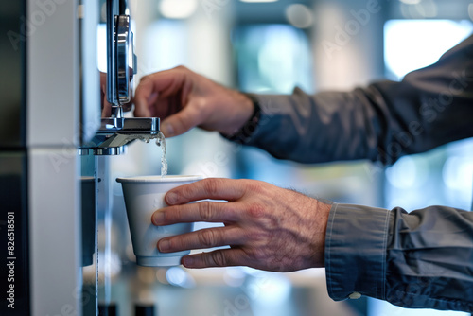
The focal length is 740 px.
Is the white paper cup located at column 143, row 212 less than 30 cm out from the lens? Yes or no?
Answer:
No.
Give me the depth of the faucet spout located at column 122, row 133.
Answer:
73.3 cm.
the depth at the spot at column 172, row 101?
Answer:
105.8 cm.
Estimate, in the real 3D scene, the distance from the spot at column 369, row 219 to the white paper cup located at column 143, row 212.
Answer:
25.0 cm.
